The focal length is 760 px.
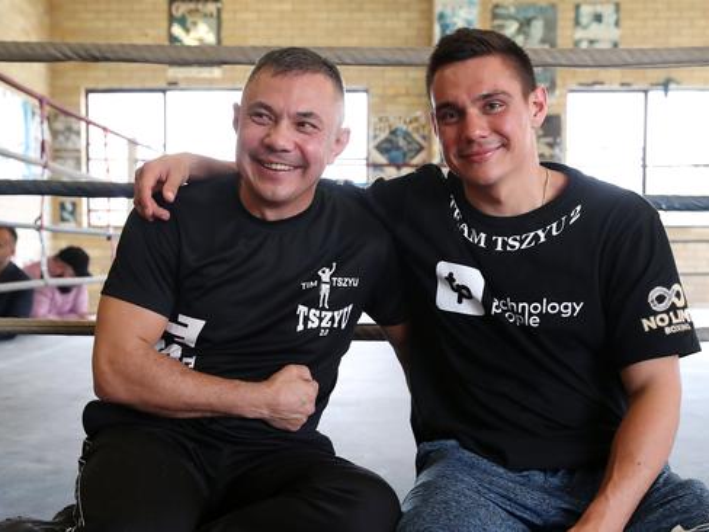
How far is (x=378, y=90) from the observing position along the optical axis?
8.35 meters

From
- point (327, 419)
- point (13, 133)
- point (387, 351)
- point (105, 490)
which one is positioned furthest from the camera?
point (13, 133)

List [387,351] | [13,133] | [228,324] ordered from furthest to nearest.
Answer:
[13,133], [387,351], [228,324]

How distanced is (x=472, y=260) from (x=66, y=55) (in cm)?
102

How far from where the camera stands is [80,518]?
3.38ft

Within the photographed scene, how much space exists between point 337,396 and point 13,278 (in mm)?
2696

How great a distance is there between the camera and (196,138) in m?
8.54

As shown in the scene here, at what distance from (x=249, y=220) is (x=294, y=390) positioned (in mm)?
290

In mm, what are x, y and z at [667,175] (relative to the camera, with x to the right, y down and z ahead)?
(3404, -987, 8278)

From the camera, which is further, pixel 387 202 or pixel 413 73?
pixel 413 73

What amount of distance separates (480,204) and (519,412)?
34 centimetres

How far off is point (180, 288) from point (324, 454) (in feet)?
1.17

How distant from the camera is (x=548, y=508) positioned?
3.76ft

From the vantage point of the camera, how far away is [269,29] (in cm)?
835

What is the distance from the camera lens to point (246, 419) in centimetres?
122

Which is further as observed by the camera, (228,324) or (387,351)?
(387,351)

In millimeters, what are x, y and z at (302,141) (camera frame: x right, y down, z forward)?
(-82, -198, 1209)

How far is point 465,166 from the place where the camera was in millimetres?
1187

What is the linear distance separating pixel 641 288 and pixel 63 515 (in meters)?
0.95

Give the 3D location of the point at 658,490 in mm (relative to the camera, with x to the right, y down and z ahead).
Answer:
(447, 330, 1119)

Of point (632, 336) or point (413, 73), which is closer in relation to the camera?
point (632, 336)

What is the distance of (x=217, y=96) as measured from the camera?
8515mm

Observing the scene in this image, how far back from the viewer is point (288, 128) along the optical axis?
121 cm
